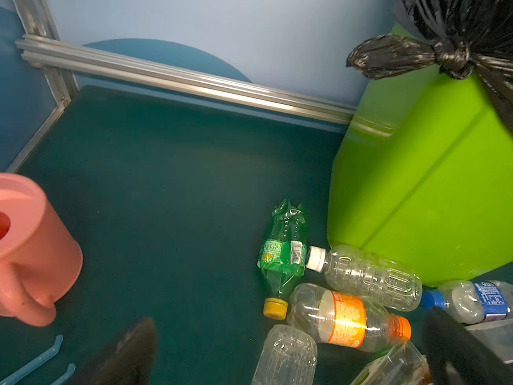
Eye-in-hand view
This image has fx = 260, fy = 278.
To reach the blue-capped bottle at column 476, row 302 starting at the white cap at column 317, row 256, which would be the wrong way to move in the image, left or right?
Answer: left
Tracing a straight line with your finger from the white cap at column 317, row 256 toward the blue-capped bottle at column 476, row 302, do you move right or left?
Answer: right
